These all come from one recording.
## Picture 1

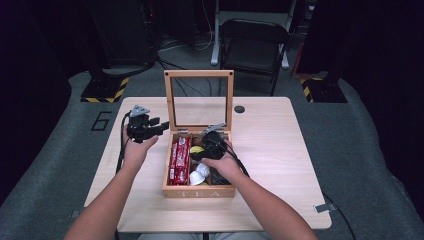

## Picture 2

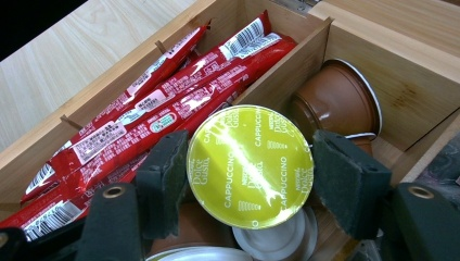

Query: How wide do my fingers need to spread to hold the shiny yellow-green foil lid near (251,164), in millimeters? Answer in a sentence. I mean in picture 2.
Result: I'd put it at 46 millimeters.
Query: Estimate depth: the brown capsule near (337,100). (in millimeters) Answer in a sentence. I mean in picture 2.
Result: The camera is 120 millimeters from the brown capsule near (337,100).
